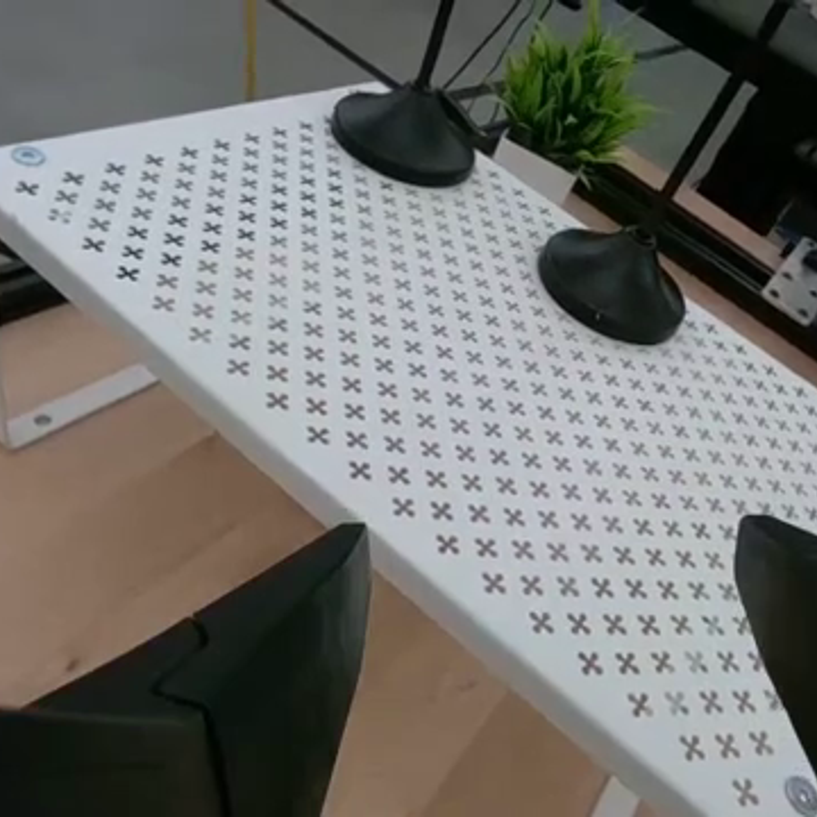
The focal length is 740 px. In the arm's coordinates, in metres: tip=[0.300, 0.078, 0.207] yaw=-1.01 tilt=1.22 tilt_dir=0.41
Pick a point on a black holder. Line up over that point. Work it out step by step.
Black holder: at (396, 132)
Spot straight below the gripper: (389, 750)
Offset right in the picture ~ -0.031 m
Offset up in the picture ~ 0.253 m
Picture right, in the arm's axes = (cos(yaw), sin(yaw)) = (cos(-1.01), sin(-1.01)) = (0.532, -0.847)
Picture up, in the arm's axes = (-sin(yaw), cos(yaw)) = (0.847, 0.532)
Move = offset right * picture right + offset up * picture up = -0.031 * (0.532, -0.847) + 0.253 * (0.847, 0.532) = (0.198, 0.161) m
Target = tip + move = (0.300, 0.078) + (0.198, 0.161) = (0.498, 0.239) m
Distance to move = sqrt(0.198**2 + 0.161**2) = 0.255 m
Lined up before the move (within 0.02 m)? 0.255 >= 0.02, so no
